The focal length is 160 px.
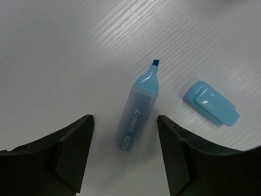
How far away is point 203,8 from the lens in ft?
0.440

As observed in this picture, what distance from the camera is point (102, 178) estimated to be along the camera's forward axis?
15.9cm

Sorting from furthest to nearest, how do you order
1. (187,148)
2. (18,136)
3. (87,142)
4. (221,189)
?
(18,136), (87,142), (187,148), (221,189)

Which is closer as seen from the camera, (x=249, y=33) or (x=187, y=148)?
(x=187, y=148)

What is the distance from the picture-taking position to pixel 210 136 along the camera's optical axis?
0.151 m

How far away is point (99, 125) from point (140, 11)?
0.345 ft

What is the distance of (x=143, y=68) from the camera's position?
0.142m

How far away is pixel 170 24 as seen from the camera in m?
0.136

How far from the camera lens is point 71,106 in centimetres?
14.8

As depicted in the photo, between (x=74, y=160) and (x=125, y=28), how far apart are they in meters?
0.109

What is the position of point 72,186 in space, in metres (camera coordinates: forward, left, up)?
(0.100, 0.036, -0.055)

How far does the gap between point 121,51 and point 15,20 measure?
0.093 metres

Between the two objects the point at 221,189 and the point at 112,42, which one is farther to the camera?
the point at 112,42

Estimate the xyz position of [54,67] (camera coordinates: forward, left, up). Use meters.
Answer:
(0.143, 0.067, 0.027)

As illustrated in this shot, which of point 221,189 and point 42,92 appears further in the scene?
point 42,92

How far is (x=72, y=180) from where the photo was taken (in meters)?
0.101

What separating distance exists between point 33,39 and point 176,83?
12.9 cm

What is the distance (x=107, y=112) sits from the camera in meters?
0.149

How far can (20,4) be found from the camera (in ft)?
0.445

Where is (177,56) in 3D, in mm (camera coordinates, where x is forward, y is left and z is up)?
(140, -40, 36)

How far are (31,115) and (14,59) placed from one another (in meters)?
0.052

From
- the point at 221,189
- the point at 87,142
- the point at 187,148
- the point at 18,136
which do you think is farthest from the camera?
the point at 18,136

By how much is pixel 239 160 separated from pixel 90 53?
0.426 ft
